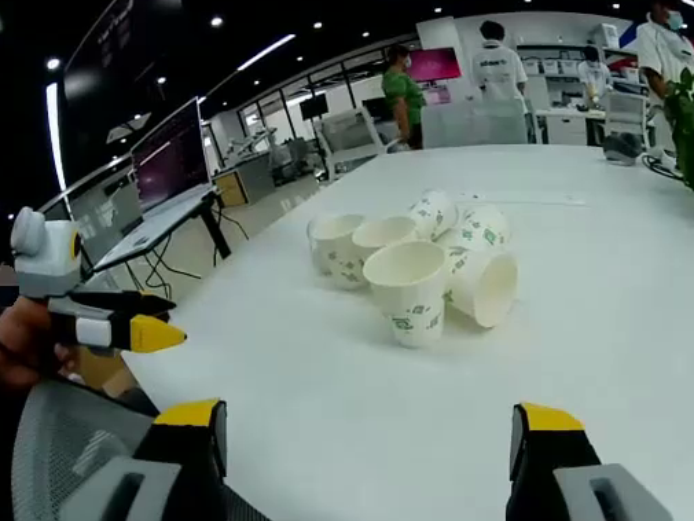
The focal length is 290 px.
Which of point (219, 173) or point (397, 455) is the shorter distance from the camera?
point (397, 455)

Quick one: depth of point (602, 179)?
approximately 463 millimeters

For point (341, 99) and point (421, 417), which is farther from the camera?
point (341, 99)

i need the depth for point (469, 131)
approximately 992 millimeters

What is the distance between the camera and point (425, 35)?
approximately 3525 millimeters

